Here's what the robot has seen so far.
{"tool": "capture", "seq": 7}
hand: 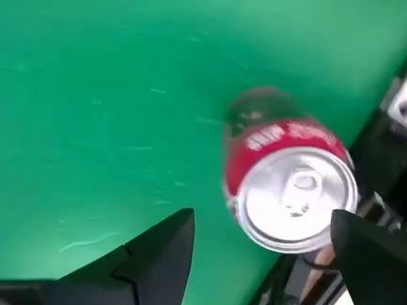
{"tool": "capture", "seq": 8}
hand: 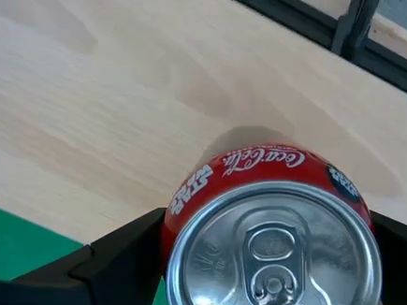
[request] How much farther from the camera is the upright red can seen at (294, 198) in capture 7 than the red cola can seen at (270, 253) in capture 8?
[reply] 40 mm
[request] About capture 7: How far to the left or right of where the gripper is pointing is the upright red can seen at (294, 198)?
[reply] 13 mm to the right
